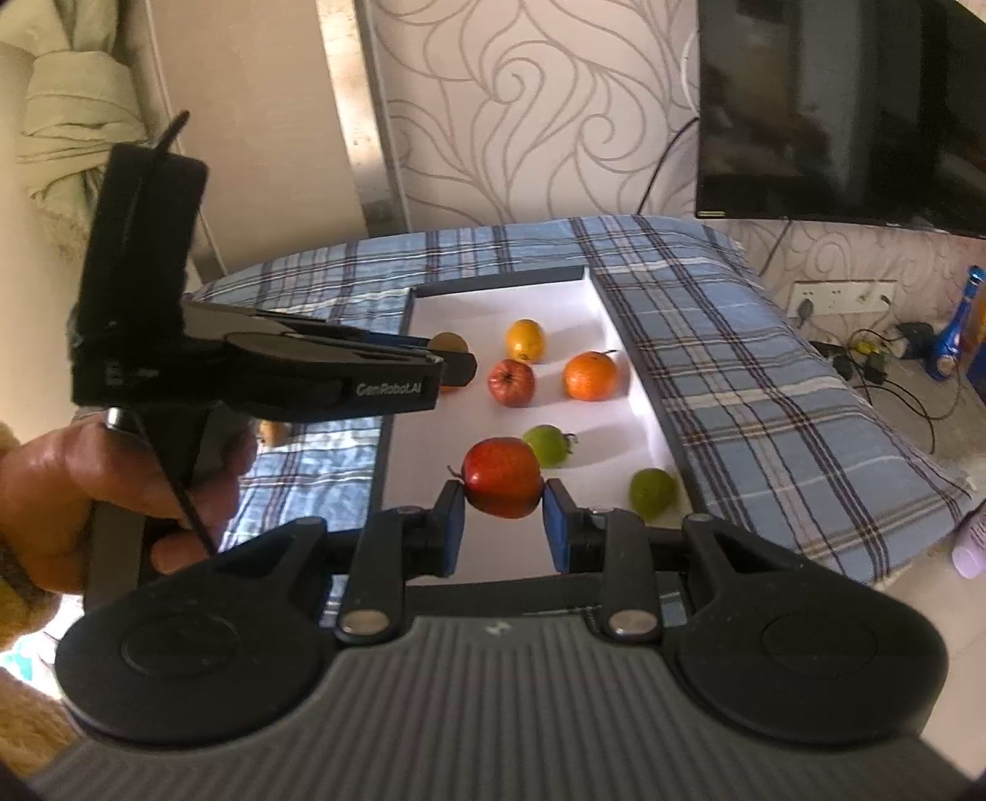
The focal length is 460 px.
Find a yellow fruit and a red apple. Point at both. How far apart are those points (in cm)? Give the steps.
Yellow fruit: at (526, 339), depth ≈ 35.5 cm
Red apple: at (501, 478), depth ≈ 13.5 cm
Difference in the image plane ≈ 6.4 cm
Depth difference = 35.5 − 13.5 = 22.0 cm
Distance = √(difference in the image plane² + depth difference²) = √(6.4² + 22.0²) = 22.9 cm
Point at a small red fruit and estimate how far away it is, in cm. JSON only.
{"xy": [512, 382], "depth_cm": 30.9}
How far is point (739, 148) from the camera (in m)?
0.540
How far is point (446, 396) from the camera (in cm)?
35.1
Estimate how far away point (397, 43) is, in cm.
50.8
